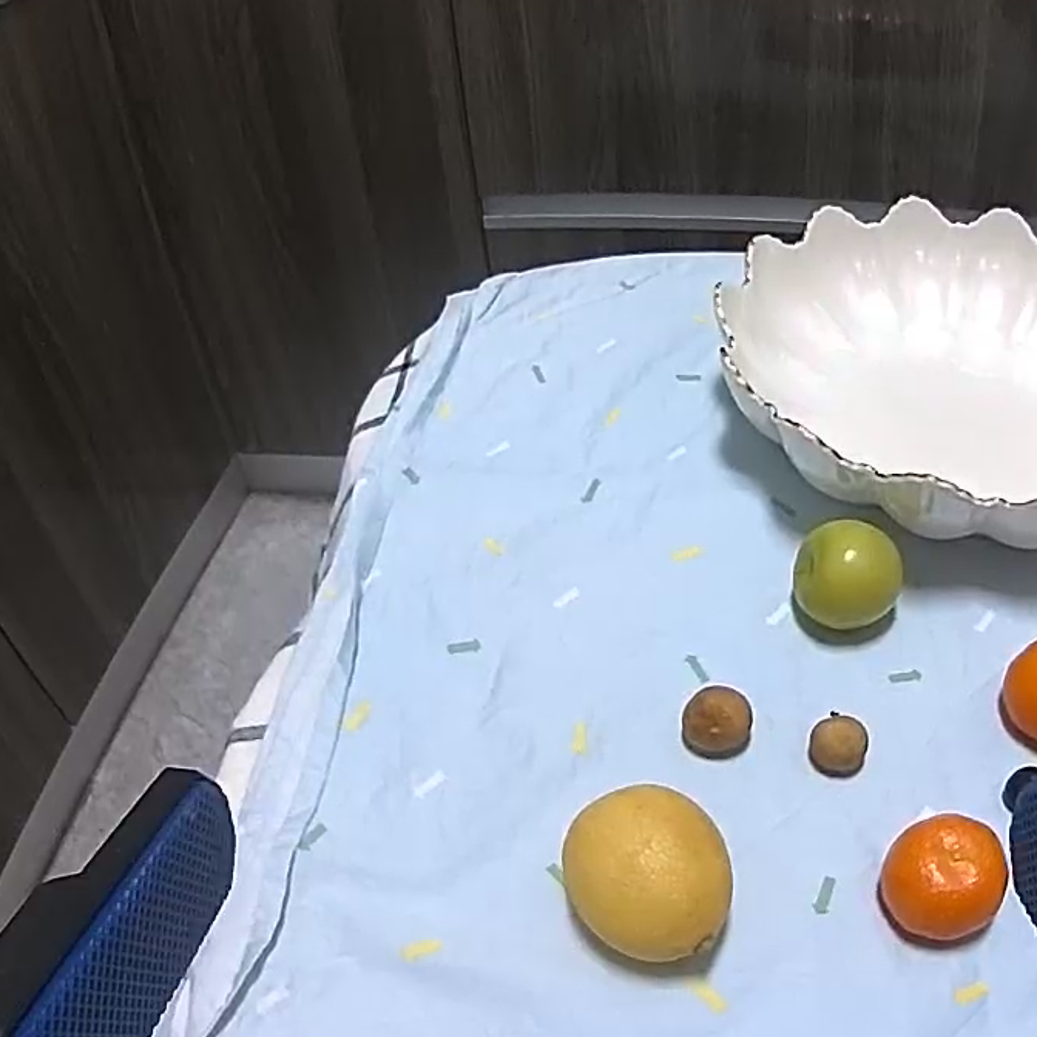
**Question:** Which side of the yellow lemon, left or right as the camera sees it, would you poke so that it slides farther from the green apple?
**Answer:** right

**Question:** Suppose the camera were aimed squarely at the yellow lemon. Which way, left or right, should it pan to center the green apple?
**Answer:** right

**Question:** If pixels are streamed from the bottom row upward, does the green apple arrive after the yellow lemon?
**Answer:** yes

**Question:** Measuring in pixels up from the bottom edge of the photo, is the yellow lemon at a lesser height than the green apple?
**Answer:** yes

